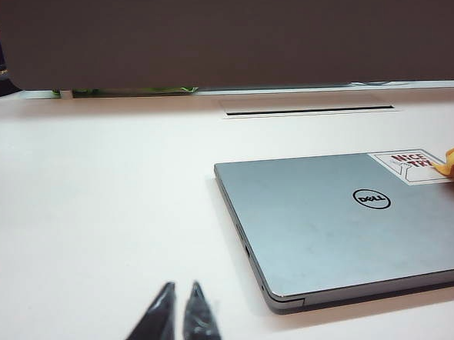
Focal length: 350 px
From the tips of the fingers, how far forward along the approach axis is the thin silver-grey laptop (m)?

0.207

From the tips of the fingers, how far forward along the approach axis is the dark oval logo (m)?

0.265

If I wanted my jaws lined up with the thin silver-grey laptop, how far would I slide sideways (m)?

0.128 to the right

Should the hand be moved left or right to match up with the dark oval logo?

right

